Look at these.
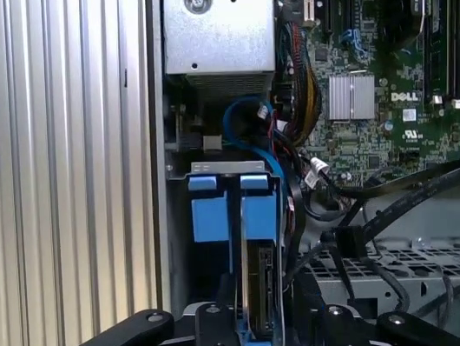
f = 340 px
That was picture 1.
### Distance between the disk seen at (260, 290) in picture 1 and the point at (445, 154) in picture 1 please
248 mm

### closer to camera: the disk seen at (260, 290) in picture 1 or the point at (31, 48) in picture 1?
the disk seen at (260, 290) in picture 1

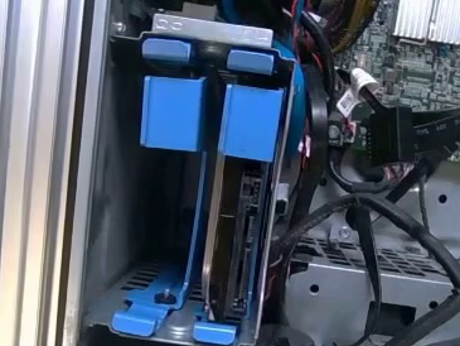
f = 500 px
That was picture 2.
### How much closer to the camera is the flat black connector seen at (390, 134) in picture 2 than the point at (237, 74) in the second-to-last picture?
71 mm

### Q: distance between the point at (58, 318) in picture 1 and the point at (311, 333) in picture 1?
350 mm

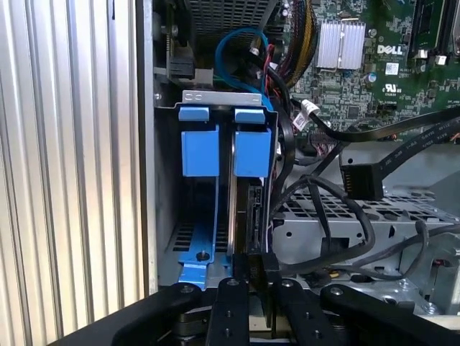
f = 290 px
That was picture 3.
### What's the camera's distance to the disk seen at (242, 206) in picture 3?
176 mm

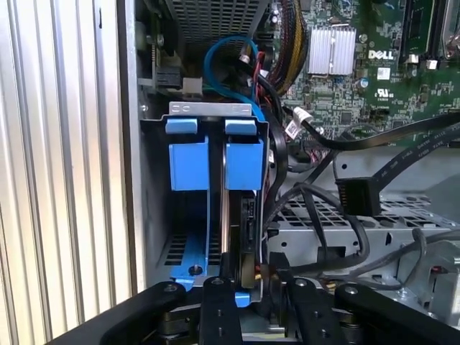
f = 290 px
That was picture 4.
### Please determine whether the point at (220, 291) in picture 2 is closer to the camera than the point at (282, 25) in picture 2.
yes

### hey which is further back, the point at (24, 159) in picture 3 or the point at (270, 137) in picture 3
the point at (24, 159) in picture 3

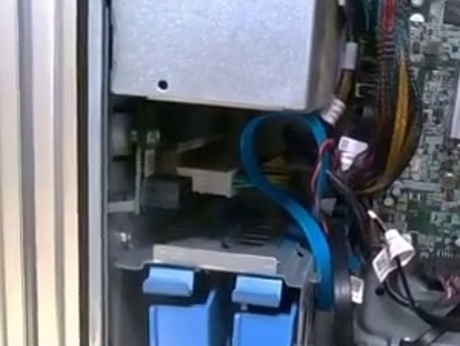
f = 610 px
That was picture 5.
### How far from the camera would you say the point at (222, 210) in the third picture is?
213 mm

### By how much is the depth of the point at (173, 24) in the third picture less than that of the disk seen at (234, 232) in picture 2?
30 mm

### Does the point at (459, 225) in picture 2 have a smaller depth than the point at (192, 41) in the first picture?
no

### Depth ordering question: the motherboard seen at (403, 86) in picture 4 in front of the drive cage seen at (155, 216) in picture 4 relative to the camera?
no

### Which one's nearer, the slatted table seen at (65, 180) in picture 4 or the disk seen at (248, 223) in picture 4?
the disk

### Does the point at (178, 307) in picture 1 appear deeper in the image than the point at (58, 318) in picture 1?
no

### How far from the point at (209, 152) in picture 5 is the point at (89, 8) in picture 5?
96 mm

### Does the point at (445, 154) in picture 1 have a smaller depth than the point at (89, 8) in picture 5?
no

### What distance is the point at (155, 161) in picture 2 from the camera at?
287 mm

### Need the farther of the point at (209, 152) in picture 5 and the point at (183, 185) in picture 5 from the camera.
the point at (209, 152) in picture 5

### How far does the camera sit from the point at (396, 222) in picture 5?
330 mm

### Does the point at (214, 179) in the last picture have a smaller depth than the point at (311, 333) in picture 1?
no

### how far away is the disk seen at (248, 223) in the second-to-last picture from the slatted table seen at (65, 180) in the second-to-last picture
232 mm

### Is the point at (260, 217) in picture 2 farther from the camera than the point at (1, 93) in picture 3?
no

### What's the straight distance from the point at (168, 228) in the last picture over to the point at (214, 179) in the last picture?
31 mm

